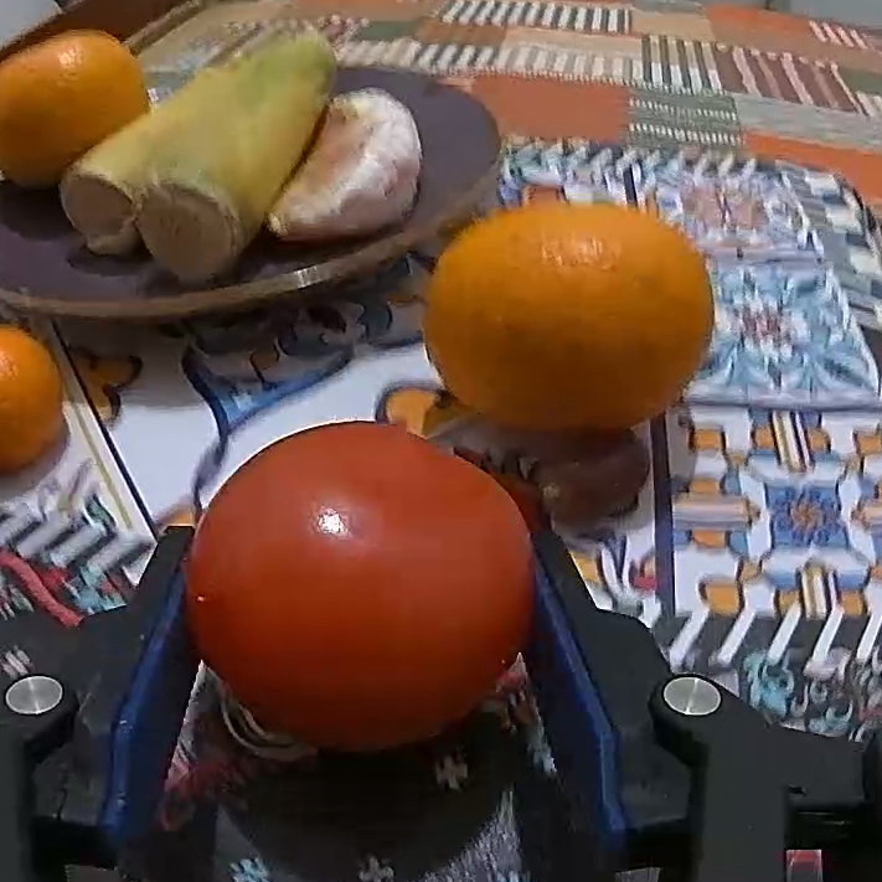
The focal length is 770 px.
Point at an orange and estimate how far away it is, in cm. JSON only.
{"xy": [566, 316], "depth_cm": 14.2}
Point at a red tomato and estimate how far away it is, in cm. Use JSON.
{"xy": [360, 602], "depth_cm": 9.1}
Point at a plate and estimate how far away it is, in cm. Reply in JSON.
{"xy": [29, 261], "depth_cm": 24.5}
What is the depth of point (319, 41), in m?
0.269
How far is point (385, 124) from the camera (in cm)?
24.2
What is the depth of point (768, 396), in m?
0.177
